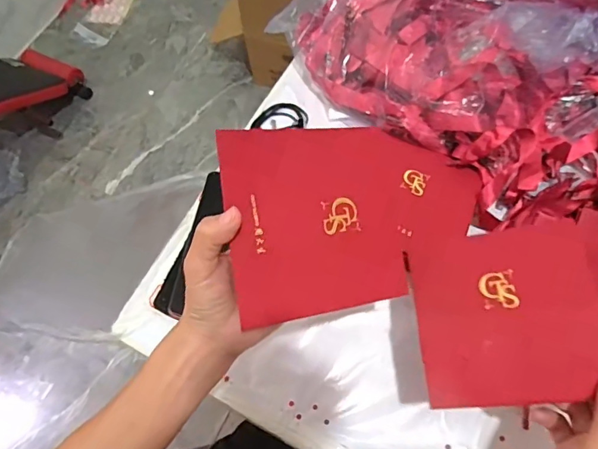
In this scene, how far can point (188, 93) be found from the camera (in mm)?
1638

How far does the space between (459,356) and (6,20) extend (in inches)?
75.87

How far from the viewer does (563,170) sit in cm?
52.7

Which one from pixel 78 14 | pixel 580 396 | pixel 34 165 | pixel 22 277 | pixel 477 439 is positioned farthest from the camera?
pixel 78 14

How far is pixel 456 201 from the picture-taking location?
1.614 feet

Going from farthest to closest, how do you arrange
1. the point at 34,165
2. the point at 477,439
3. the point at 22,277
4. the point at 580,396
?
the point at 34,165
the point at 22,277
the point at 477,439
the point at 580,396

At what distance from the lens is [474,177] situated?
1.660 feet

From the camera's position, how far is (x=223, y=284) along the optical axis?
326 millimetres

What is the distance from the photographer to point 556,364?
33.0cm

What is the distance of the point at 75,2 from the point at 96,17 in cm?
11.9

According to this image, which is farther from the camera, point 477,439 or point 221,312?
point 477,439

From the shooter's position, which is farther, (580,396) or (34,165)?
(34,165)

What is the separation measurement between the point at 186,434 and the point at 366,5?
88.5 cm

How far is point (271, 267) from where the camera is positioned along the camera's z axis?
322mm

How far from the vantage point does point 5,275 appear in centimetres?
56.3

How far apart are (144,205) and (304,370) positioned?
0.947 feet

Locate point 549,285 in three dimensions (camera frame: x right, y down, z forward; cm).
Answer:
(20.1, 4.9, 35.2)

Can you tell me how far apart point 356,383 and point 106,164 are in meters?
1.327

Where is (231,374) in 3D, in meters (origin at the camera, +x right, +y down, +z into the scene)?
(-0.069, 0.154, 0.461)

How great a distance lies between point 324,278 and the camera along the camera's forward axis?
33.8 cm

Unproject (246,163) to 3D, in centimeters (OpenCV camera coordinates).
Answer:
(-3.7, -4.3, 31.8)

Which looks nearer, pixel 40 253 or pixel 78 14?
pixel 40 253

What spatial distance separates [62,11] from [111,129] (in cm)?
60.5
